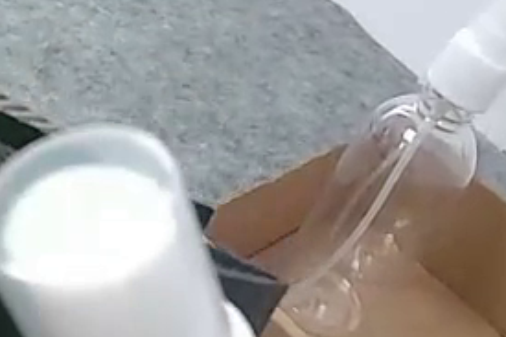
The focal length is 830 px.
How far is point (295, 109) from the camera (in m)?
0.430
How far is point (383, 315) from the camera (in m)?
0.338
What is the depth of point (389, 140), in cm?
29.3
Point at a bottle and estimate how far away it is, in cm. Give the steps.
Position in the image: (405, 168)
Edge pixels: (372, 118), (466, 185)
Span in pixels = sqrt((466 - 372)^2 + (185 - 118)^2) = 115 px
Actual span ≈ 4.2 cm
Distance = focal length * actual span / span in pixels = 830 * 4.2 / 115 = 30.3 cm
